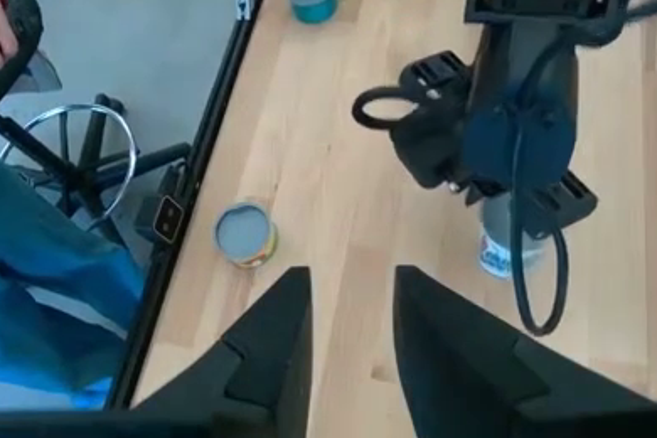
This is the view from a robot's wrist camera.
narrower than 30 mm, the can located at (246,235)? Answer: nope
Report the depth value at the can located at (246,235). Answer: The can located at (246,235) lies at roughly 22.8 in from the camera.
